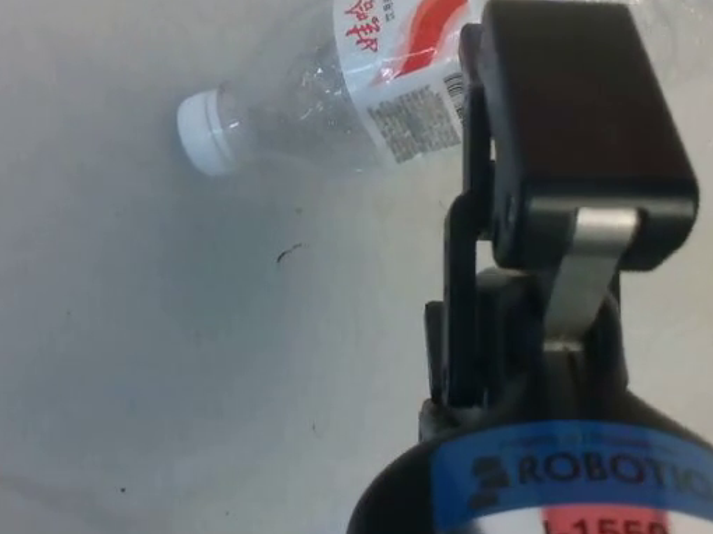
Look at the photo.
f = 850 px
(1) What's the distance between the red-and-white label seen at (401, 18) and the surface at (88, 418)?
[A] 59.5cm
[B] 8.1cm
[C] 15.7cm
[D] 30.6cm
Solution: [D]
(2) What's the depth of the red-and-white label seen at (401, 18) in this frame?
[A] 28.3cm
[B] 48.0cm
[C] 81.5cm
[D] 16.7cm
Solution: [A]
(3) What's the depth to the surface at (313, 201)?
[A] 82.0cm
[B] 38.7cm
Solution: [B]
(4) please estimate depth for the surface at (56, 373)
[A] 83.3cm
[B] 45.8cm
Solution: [B]
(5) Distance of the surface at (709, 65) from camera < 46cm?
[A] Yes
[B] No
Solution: [A]
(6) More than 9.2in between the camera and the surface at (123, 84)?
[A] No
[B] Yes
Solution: [B]
